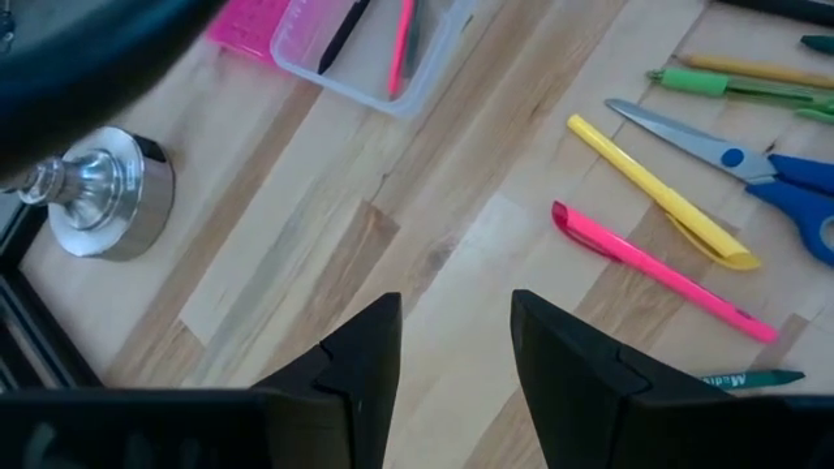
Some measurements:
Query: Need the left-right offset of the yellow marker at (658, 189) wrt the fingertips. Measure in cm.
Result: right: 13.3 cm
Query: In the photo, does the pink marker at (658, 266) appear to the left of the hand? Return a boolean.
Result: false
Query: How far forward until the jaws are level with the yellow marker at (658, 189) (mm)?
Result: 151 mm
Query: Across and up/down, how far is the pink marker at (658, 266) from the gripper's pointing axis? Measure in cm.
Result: right: 13.0 cm, down: 4.4 cm
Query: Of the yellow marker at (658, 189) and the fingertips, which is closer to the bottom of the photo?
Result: the fingertips
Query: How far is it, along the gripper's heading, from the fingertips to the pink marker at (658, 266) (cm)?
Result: 13.0 cm
